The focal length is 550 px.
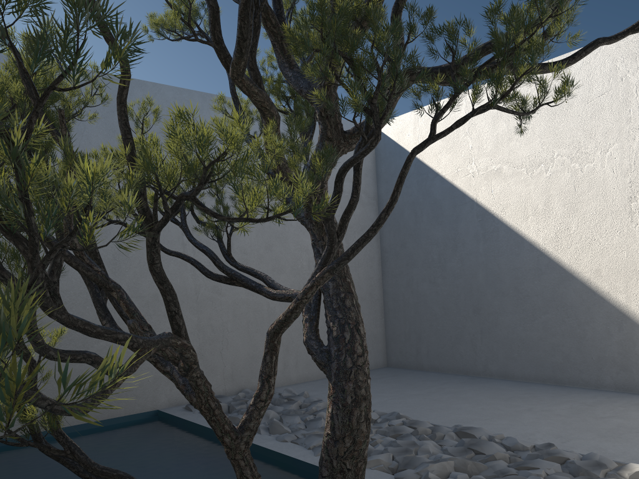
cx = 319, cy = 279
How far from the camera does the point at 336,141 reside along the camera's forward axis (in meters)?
1.92

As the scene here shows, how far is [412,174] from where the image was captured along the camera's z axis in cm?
587

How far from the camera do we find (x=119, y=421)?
4.38 metres

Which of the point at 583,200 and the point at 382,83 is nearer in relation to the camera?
the point at 382,83

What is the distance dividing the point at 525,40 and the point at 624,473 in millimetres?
2063

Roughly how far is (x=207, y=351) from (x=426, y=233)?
2538mm

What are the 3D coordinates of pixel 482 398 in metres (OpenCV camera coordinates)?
(1.27, 0.93, 4.32)

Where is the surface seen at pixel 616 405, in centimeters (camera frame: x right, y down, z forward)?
(208, 88, 387)

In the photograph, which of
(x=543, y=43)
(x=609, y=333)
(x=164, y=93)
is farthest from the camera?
(x=164, y=93)

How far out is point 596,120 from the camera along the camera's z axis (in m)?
4.38

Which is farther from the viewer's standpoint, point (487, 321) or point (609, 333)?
point (487, 321)

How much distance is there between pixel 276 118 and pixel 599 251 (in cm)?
356

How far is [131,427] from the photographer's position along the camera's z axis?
13.8 ft

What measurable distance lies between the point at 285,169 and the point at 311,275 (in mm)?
504

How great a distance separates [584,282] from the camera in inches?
177

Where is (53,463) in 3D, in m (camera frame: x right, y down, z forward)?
(-1.62, 1.13, 3.38)

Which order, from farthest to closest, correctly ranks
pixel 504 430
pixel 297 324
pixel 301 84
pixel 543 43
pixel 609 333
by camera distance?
pixel 297 324 > pixel 609 333 > pixel 504 430 > pixel 301 84 > pixel 543 43

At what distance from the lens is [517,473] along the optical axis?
260 cm

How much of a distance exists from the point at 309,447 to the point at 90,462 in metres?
1.79

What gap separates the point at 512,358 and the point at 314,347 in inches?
139

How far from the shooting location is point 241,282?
2250mm

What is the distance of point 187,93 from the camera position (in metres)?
4.87

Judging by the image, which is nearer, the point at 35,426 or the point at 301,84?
the point at 35,426
